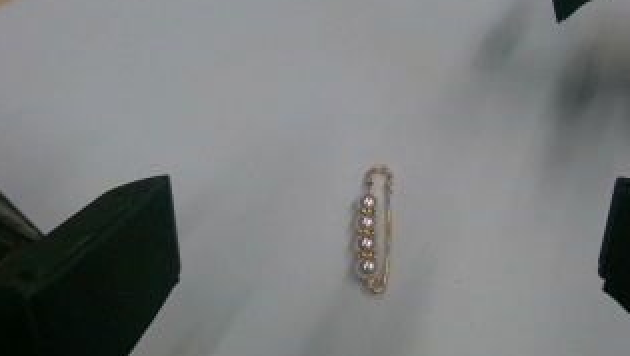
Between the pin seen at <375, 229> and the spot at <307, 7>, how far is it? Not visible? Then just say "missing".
20.6 cm

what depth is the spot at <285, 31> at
33.0 cm

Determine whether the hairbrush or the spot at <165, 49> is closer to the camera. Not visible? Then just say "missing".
missing

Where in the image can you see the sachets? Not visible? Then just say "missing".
missing

